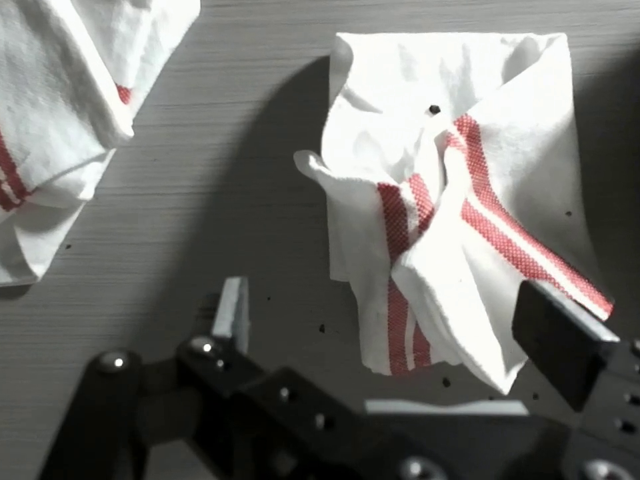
Depth of the surface at <421, 65> from the viewer (centimeters)? No need to be exact.
27
How far into the scene is the surface at <551, 331>, counting from the camera (centimeters)? No need to be exact.
14
What distance is the surface at <468, 443> from the camera at (centimeters)? No need to be exact.
9
Give the depth of the surface at <551, 82> relative to the camera. Answer in centimeters. No need to be exact.
25
